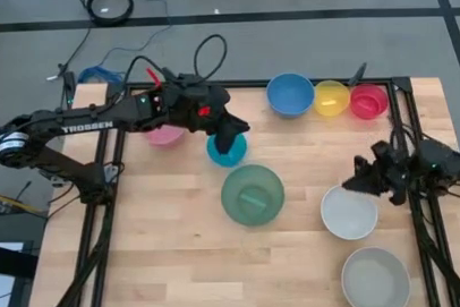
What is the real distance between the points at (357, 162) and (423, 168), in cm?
16.8
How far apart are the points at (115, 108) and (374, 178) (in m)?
0.58
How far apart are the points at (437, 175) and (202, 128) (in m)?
0.55
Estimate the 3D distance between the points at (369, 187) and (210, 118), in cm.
39.9
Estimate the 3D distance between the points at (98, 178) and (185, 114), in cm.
31.1
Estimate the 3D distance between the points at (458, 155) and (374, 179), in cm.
21.9
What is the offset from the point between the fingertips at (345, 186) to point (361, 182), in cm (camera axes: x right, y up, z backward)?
3.6, 1.0, 1.4
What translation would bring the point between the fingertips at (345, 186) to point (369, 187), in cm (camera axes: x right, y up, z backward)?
5.7, -0.2, 0.5
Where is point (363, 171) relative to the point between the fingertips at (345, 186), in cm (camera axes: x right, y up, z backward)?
4.7, 3.3, -1.6
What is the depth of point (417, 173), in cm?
84.8
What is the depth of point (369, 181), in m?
0.83
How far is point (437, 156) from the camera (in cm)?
77.8
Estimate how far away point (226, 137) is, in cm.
75.7
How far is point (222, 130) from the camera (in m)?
0.77
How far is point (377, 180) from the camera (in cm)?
81.1
